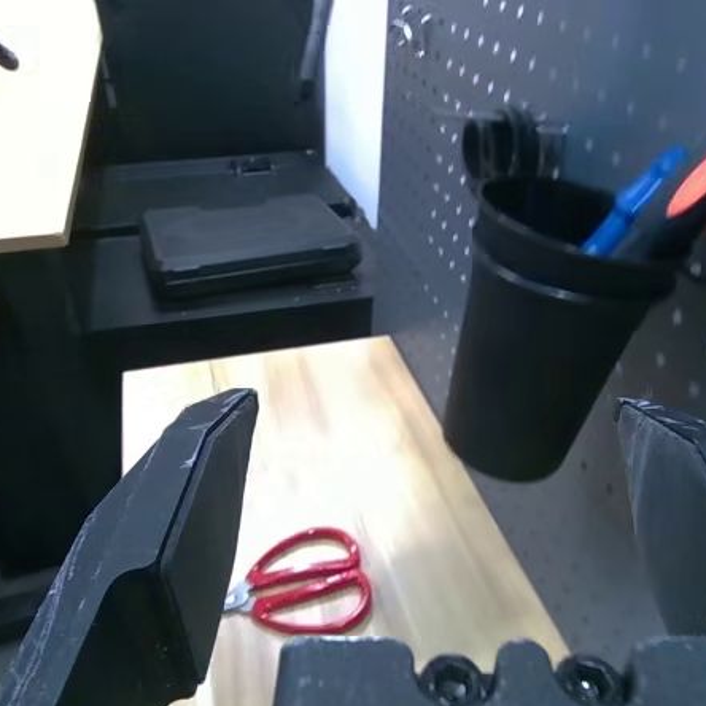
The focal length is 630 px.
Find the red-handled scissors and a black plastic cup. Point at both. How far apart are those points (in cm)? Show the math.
Red-handled scissors: at (329, 576), depth ≈ 47.5 cm
Black plastic cup: at (552, 314), depth ≈ 22.6 cm
Offset across the image ≈ 19.9 cm
Depth offset = 47.5 − 22.6 = 24.9 cm
Total distance = √(offset across the image² + depth offset²) = √(19.9² + 24.9²) = 31.9 cm
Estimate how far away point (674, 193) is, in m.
0.22
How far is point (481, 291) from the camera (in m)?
0.25
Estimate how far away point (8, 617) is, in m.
0.99
